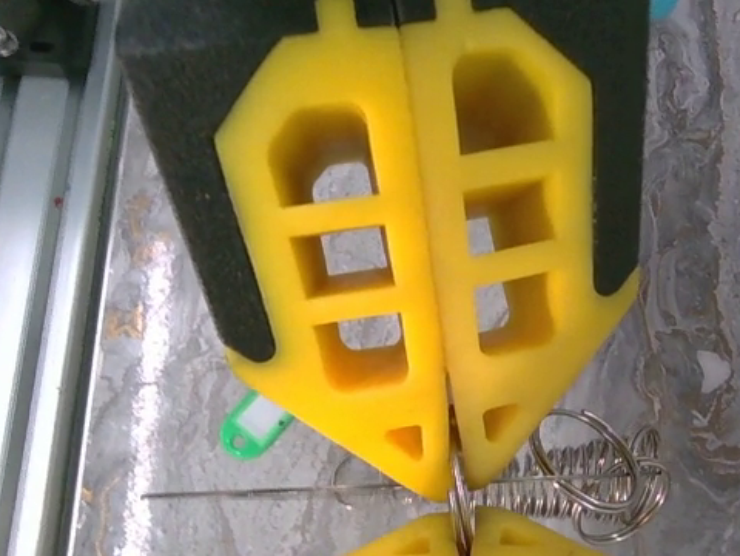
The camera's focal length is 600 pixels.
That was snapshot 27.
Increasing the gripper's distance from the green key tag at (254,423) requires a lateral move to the right.
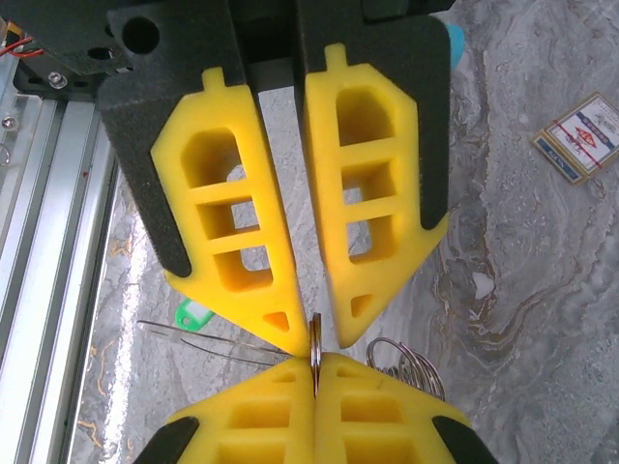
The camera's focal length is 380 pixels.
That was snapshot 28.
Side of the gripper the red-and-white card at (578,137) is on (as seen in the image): right
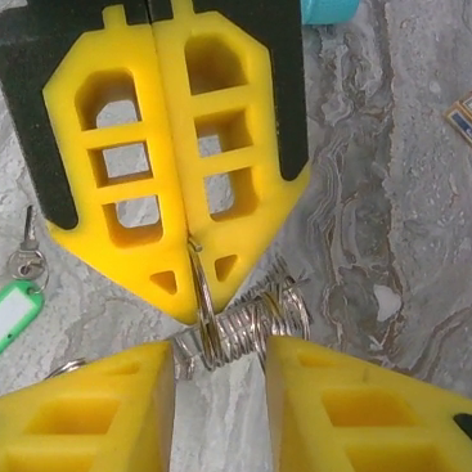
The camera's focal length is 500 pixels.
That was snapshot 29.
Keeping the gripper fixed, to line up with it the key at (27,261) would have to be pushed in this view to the right.
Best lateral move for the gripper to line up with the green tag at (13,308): left.
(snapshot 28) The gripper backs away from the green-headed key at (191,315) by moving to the right.
